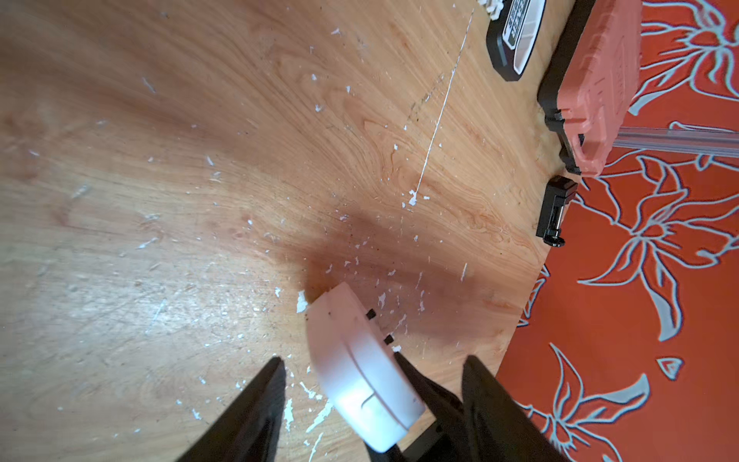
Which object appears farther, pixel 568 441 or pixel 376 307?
pixel 568 441

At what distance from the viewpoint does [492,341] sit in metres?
0.551

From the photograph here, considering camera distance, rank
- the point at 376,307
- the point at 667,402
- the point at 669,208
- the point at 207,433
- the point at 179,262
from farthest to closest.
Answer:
the point at 669,208, the point at 667,402, the point at 376,307, the point at 179,262, the point at 207,433

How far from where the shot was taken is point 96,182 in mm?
120

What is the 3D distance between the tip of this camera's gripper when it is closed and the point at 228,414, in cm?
4.7

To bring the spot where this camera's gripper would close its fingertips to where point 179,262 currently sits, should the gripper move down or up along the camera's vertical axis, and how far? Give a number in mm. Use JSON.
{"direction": "up", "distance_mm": 29}

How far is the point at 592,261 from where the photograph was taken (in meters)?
0.630

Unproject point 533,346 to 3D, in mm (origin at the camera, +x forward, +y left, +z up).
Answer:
(664, -408, -295)

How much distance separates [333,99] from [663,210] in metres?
0.776

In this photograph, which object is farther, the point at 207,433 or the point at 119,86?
the point at 119,86

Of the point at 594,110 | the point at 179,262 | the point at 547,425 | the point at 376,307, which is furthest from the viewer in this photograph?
the point at 547,425

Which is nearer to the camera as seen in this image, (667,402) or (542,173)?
(542,173)

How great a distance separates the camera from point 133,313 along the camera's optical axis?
0.144 m

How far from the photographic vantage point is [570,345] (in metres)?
0.617

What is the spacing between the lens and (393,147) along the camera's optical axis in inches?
8.92

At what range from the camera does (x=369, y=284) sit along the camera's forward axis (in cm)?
25.8

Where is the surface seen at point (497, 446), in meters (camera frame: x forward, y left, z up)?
(0.070, -0.033, -0.057)

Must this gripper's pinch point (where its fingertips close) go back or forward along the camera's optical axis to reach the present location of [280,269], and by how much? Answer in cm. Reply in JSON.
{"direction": "forward", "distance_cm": 9.7}

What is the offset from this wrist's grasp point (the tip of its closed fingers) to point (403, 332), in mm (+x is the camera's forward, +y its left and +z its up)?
(227, -36, -76)

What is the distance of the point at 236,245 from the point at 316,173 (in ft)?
0.231

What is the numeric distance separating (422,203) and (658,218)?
25.64 inches

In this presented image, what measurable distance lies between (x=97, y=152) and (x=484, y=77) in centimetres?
31.5

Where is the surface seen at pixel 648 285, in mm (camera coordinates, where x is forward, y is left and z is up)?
(558, -592, -126)

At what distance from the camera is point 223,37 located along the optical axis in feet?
0.438

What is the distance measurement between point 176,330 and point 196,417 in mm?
72

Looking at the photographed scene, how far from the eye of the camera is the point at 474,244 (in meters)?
0.375

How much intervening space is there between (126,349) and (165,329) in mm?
19
